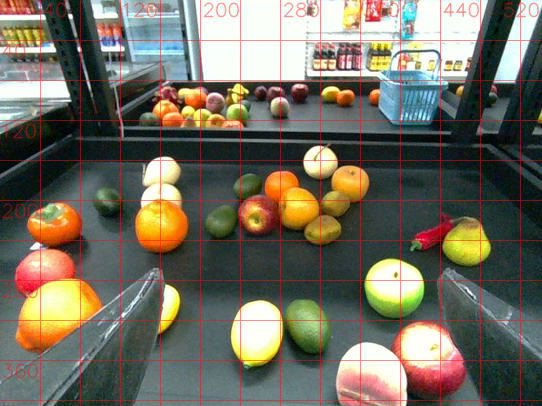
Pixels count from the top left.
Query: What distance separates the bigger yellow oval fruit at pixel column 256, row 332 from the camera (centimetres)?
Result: approximately 43.9 cm
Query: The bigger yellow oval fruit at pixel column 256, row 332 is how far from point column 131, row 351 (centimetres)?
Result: approximately 38.1 cm
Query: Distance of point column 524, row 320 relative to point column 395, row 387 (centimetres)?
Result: approximately 32.1 cm
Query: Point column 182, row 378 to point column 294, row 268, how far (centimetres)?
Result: approximately 26.6 cm
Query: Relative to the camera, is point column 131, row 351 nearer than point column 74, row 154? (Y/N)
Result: Y
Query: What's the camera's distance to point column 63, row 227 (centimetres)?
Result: approximately 65.8 cm
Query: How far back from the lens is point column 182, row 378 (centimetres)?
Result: approximately 43.2 cm
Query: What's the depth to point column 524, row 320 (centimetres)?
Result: approximately 7.6 cm
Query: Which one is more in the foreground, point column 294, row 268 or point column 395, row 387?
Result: point column 395, row 387
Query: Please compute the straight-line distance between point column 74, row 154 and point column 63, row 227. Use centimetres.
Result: approximately 48.2 cm
